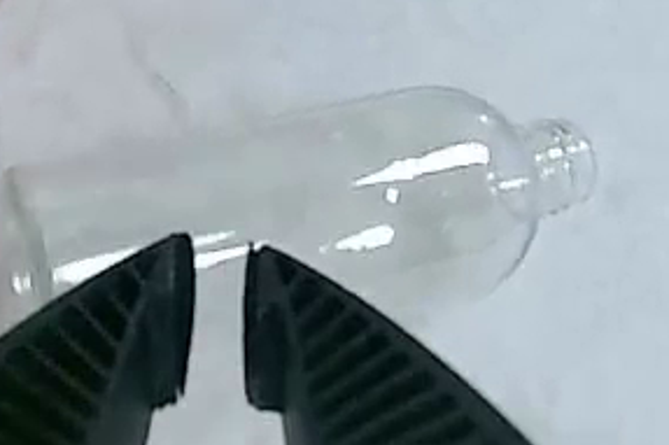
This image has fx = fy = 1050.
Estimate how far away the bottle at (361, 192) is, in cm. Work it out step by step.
Actual size ≈ 13.0 cm
Opposite edges: (5, 203), (592, 185)
Apparent size = √((592 - 5)² + (203 - 185)²) = 587 px
Depth = focal length × actual size / apparent size = 1050 × 13.0 / 587 = 23.3 cm
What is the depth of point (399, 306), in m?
0.215
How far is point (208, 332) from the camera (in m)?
0.202
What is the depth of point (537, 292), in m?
0.224
